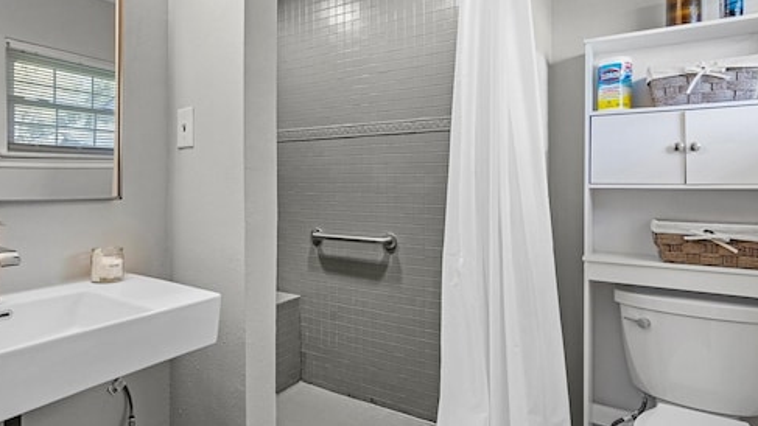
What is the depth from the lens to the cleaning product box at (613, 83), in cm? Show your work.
Edge pixels: (613, 58), (613, 109)
Real size across the line of sight ≈ 19.1 cm
Size in pixels = 109 - 58 = 51 px
Focal length ≈ 490 px
Depth = focal length * real size / size in pixels = 490 * 19.1 / 51 = 183.5 cm
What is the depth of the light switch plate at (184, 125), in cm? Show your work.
Edge pixels: (184, 106), (185, 149)
Real size across the line of sight ≈ 12.8 cm
Size in pixels = sqrt((185 - 184)^2 + (149 - 106)^2) = 43 px
Depth = focal length * real size / size in pixels = 490 * 12.8 / 43 = 145.9 cm
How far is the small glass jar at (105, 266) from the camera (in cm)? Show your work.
Edge pixels: (107, 246), (107, 283)
Real size across the line of sight ≈ 9.8 cm
Size in pixels = 283 - 246 = 37 px
Depth = focal length * real size / size in pixels = 490 * 9.8 / 37 = 129.8 cm
